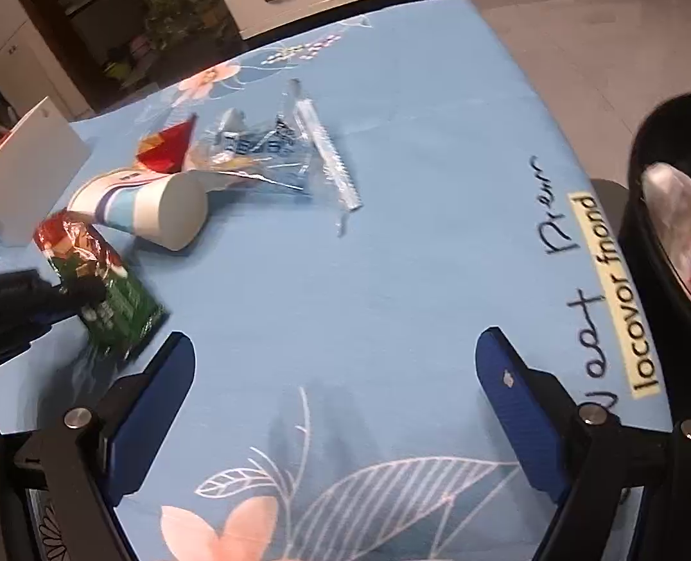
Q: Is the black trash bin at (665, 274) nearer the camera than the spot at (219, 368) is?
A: yes
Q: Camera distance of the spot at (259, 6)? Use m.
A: 1.448 meters.
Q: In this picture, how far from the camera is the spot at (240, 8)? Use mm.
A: About 1445 millimeters.
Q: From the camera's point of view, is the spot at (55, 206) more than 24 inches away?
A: no
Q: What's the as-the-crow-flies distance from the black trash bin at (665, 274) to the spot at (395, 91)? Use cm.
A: About 24.0 centimeters, straight-line.
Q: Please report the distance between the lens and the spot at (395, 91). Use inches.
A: It's about 11.4 inches away.
